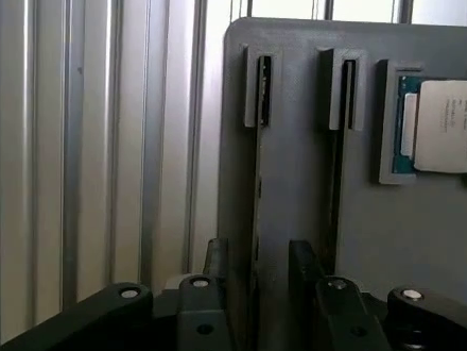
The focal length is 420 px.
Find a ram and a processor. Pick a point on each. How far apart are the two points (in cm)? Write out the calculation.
Ram: at (256, 193), depth ≈ 18.0 cm
Processor: at (449, 124), depth ≈ 18.9 cm
Gap across the image ≈ 9.3 cm
Depth gap = 18.9 - 18.0 = 0.9 cm
Total distance = √(gap across the image² + depth gap²) = √(9.3² + 0.9²) = 9.3 cm
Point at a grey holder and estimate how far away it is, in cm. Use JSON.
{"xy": [416, 245], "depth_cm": 20.8}
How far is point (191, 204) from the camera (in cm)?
21.2
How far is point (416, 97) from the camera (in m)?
0.189
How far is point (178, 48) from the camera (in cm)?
20.4
